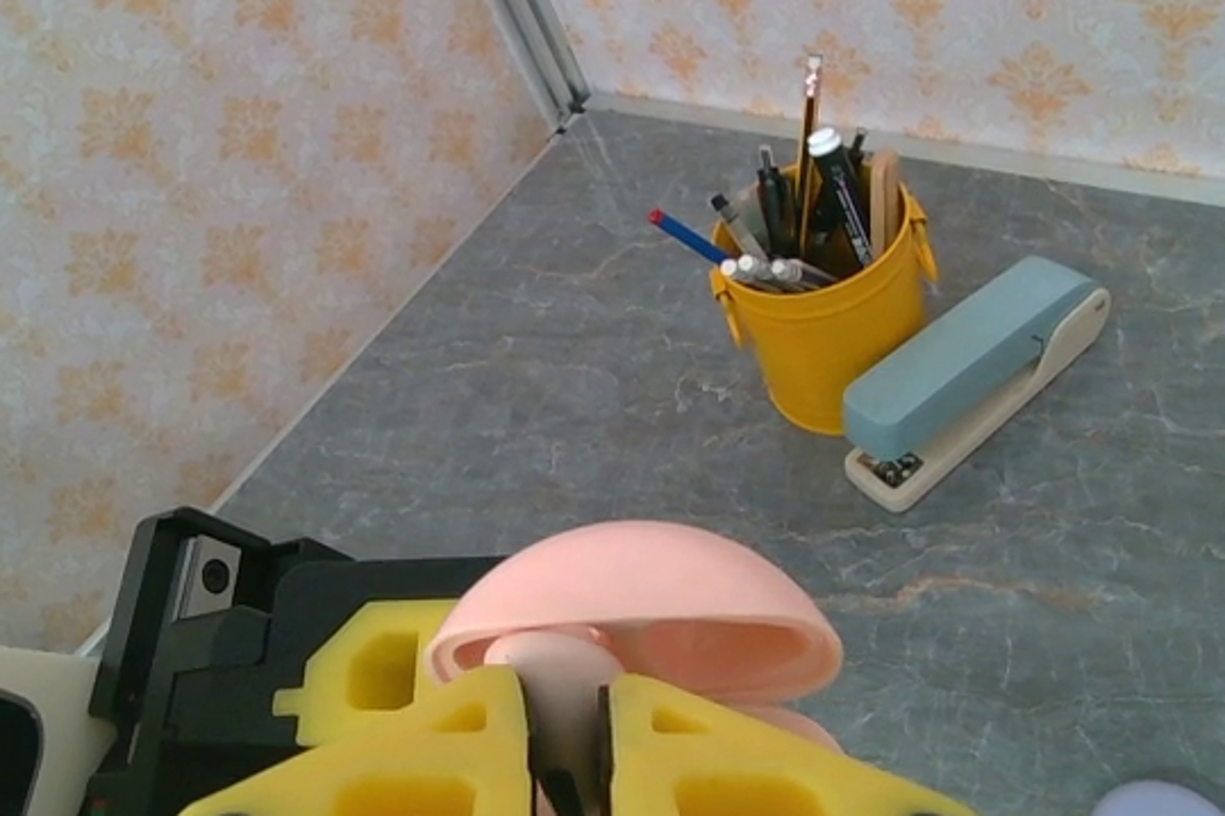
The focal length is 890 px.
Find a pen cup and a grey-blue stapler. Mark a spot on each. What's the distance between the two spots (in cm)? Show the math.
Pen cup: pixel (812, 339), depth ≈ 42.4 cm
Grey-blue stapler: pixel (939, 396), depth ≈ 40.7 cm
Gap across the image ≈ 6.0 cm
Depth gap = 42.4 - 40.7 = 1.7 cm
Straight-line distance = √(gap across the image² + depth gap²) = √(6.0² + 1.7²) = 6.2 cm
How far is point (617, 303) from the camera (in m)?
0.62
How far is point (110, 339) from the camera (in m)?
0.64
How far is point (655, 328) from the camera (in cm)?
58.8
